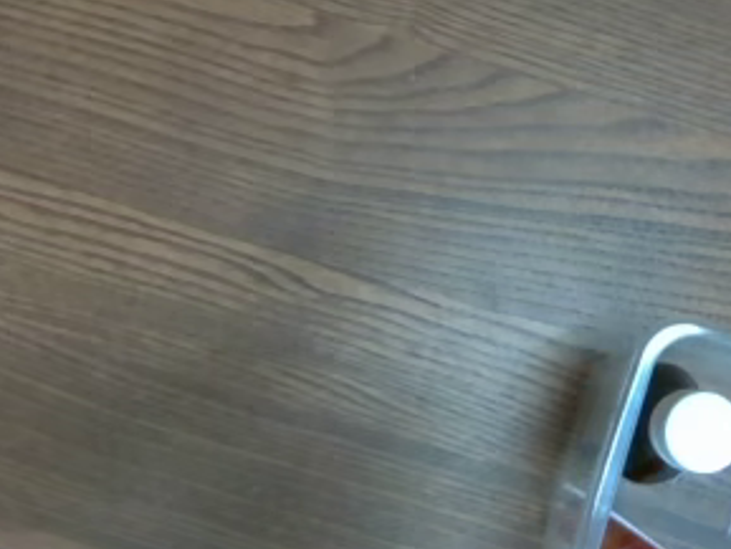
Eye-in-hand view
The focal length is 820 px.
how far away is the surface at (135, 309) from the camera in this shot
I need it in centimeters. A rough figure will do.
41 centimeters
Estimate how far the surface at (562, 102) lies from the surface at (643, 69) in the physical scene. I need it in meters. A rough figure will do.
0.05 meters
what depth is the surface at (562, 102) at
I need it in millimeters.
416 millimeters
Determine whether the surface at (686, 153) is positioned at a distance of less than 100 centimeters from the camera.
yes
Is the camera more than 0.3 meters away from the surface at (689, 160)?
yes
